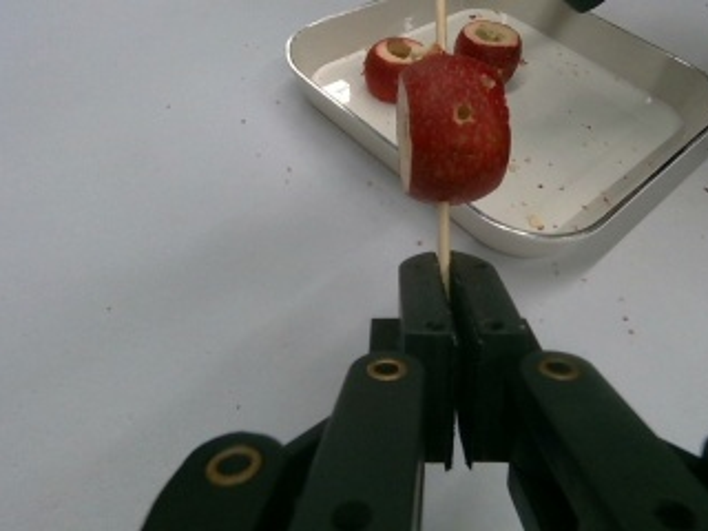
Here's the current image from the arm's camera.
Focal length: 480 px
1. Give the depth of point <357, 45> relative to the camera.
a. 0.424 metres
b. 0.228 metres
b. 0.228 metres
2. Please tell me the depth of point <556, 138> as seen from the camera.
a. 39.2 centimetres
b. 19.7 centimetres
b. 19.7 centimetres
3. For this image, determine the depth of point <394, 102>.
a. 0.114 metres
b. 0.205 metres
b. 0.205 metres
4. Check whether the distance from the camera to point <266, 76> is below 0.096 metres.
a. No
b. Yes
a. No
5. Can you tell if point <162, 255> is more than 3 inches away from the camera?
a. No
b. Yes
b. Yes
